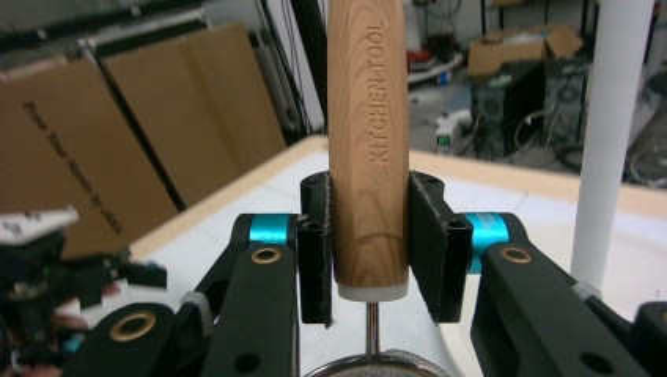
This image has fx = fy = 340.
- how about the white pole at pixel column 614, row 134, is it farther than 40 cm from the camera
Return a boolean.
- false
- What is the depth value of the spot at pixel column 438, row 41? Use a full sentence.
- The depth of the spot at pixel column 438, row 41 is 306.2 cm.
- Which is nearest the camera out of the handle at pixel column 367, row 142 and the spot at pixel column 208, row 95? Use a full sentence.
- Between the handle at pixel column 367, row 142 and the spot at pixel column 208, row 95, the lens is nearest to the handle at pixel column 367, row 142.
- What's the depth of the spot at pixel column 387, row 146 in this frame? Use a full sentence.
- The distance between the lens and the spot at pixel column 387, row 146 is 9.5 cm.
- How far is the spot at pixel column 65, row 25 from where the picture was taken? Use a full sentence.
- The spot at pixel column 65, row 25 is at a depth of 94.9 cm.
- Would the spot at pixel column 490, row 267 be farther from the viewpoint than the spot at pixel column 40, row 102? Return a boolean.
- false
- What's the distance from my viewpoint to the spot at pixel column 18, row 32? Use a full sentence.
- From the look of it, the spot at pixel column 18, row 32 is 91.1 cm from the camera.
- Find the distance between the spot at pixel column 40, row 102 and the spot at pixel column 387, row 146. Use a full sentence.
- The Euclidean distance from the spot at pixel column 40, row 102 to the spot at pixel column 387, row 146 measures 187.6 cm.
